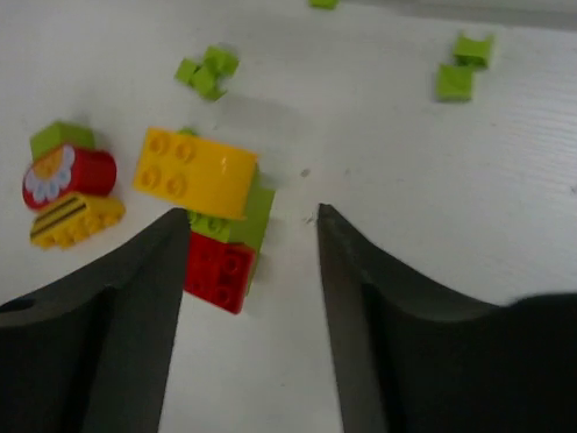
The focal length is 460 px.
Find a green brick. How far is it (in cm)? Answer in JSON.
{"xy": [61, 133], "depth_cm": 32.1}
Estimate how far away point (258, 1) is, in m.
0.296
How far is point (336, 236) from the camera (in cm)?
11.3
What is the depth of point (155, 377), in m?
0.104
